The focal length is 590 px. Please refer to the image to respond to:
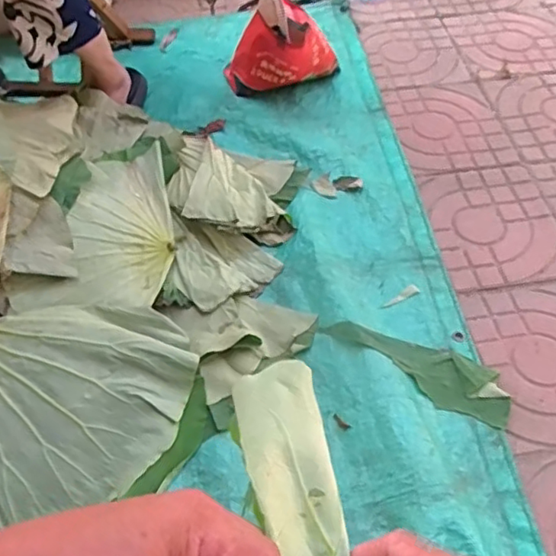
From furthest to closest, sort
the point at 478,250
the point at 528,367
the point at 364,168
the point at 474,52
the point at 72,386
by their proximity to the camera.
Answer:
the point at 474,52, the point at 364,168, the point at 478,250, the point at 528,367, the point at 72,386

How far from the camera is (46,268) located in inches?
36.69

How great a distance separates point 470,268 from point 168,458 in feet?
2.04

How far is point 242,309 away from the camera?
1028 mm

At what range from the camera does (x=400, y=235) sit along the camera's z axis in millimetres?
1124

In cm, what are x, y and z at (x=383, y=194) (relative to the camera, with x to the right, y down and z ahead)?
(21.0, -16.6, 118.5)

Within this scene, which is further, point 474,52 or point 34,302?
point 474,52

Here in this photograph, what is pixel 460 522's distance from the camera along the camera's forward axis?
760mm

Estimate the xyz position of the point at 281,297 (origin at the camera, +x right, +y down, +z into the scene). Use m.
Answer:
(0.005, 0.034, 1.044)

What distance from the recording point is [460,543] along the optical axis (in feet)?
2.45

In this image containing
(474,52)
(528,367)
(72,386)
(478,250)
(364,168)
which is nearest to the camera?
(72,386)

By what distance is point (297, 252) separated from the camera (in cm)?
109.0

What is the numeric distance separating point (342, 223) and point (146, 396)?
1.641ft

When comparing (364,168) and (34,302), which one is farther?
(364,168)

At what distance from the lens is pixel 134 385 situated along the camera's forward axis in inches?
34.99

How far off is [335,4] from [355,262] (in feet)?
2.77

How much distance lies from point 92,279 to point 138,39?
0.82m

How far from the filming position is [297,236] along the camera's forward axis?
3.640ft

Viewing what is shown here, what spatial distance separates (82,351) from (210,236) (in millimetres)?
323

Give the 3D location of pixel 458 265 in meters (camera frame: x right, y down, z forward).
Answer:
(0.331, -0.022, 1.081)

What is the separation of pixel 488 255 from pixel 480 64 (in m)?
0.60

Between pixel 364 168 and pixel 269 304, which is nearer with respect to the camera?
pixel 269 304

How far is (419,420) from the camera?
0.85 metres
